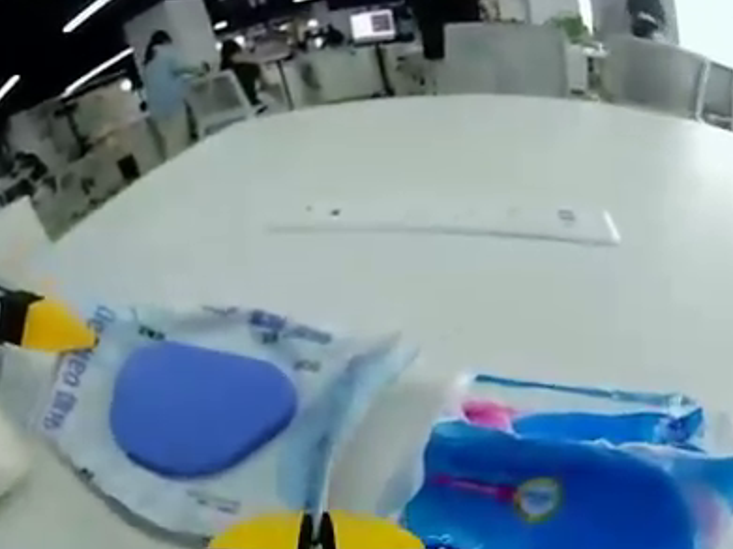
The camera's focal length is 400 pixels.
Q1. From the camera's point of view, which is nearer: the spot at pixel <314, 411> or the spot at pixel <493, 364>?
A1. The spot at pixel <314, 411>, by the look of it.

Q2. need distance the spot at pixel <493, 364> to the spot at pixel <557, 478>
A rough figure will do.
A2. Roughly 3 inches in a straight line.

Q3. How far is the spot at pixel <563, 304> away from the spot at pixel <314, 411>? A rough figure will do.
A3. About 6 inches, straight-line.

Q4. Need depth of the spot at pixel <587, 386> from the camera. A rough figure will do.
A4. 6 inches.

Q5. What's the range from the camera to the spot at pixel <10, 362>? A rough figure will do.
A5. 10 inches or so.

